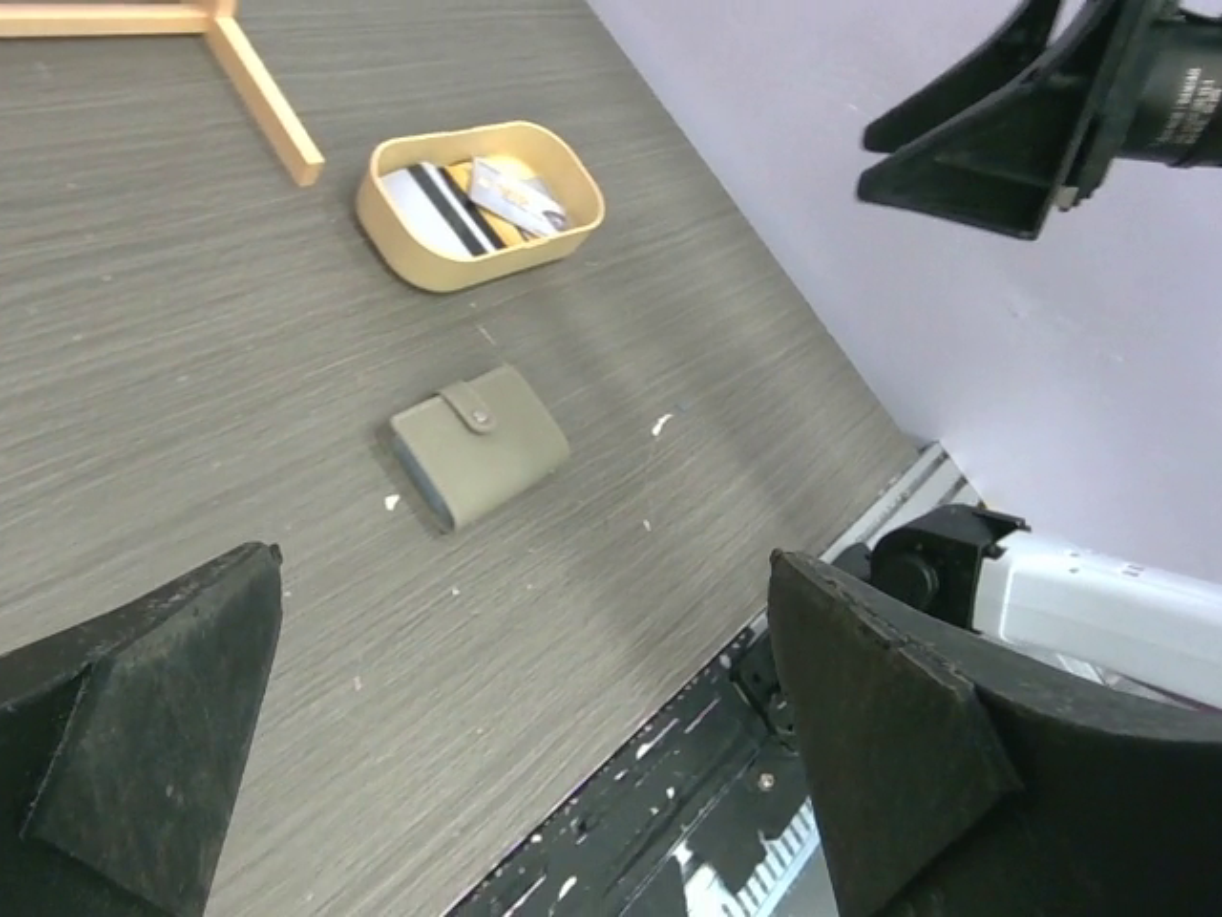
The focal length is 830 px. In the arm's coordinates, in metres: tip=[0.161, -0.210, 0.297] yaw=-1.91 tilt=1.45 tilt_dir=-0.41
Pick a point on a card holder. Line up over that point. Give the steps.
Card holder: at (478, 440)
Spot straight below the gripper: (207, 807)
Offset right in the picture ≈ 0.108 m
Offset up in the picture ≈ 0.210 m
Picture right, in the arm's axes = (cos(yaw), sin(yaw)) = (cos(-1.91), sin(-1.91)) = (-0.333, -0.943)
Picture up, in the arm's axes = (-sin(yaw), cos(yaw)) = (0.943, -0.333)
Move = offset right * picture right + offset up * picture up = 0.108 * (-0.333, -0.943) + 0.210 * (0.943, -0.333) = (0.162, -0.172) m
Goal = tip + move = (0.161, -0.210) + (0.162, -0.172) = (0.323, -0.382) m
Length of the move = sqrt(0.162^2 + (-0.172)^2) = 0.236 m
Lined up before moving (within 0.02 m)? 0.236 >= 0.02, so no
